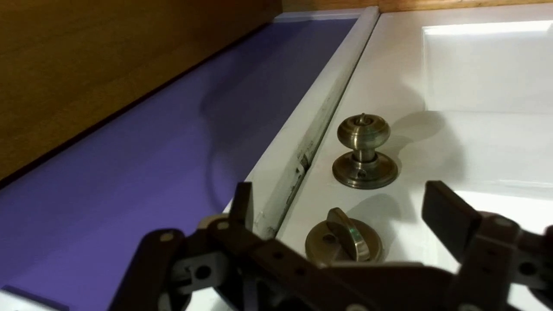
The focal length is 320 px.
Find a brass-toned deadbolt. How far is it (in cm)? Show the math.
Pixel: (342, 240)
Edges: (306, 239), (376, 233)
Apparent size = √((376 - 306)² + (239 - 233)²) = 70 px
Physical size ≈ 5.9 cm
Depth = focal length × physical size / apparent size = 320 × 5.9 / 70 = 27.0 cm
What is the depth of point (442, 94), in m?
0.529
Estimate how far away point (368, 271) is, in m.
0.094
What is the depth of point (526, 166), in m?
0.328
